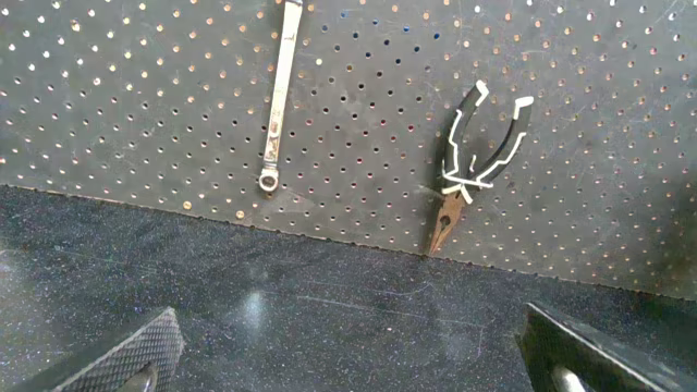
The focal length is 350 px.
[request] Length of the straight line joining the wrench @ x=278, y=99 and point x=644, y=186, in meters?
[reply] 0.359 m
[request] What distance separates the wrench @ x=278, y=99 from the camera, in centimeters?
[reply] 29.9 cm
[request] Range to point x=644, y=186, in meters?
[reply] 0.341 m
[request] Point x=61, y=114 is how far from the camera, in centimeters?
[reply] 30.9 cm
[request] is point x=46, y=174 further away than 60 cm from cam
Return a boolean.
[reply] false
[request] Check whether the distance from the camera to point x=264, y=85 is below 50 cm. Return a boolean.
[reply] true
